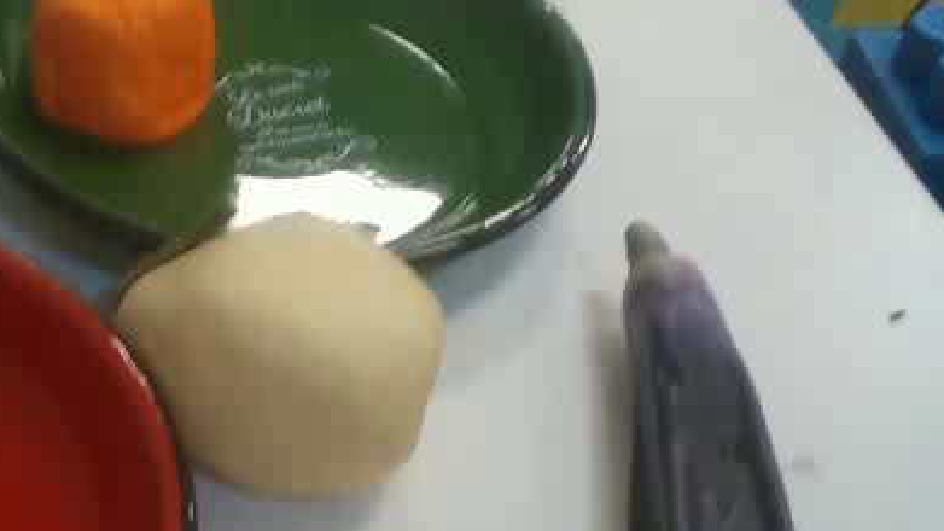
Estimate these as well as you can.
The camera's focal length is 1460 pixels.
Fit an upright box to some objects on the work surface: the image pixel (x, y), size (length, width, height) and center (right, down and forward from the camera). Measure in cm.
1. beige toy potato: [290, 356], [7.6, 6.7, 6.3], [-5.0, 3.3, 39.2] cm

